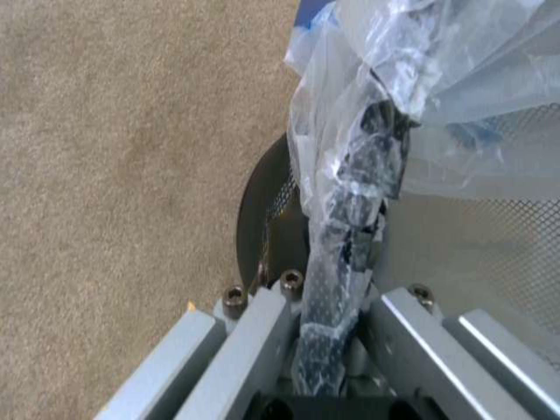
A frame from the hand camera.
What's the range from the camera to the point at (69, 296)? 13.1 inches.
I want to know how far the point at (90, 132) is from the camera. 14.0 inches.
Less than 10 inches from the camera: is that where the point at (234, 117) is? Write 1 for yes and 0 for no. 0
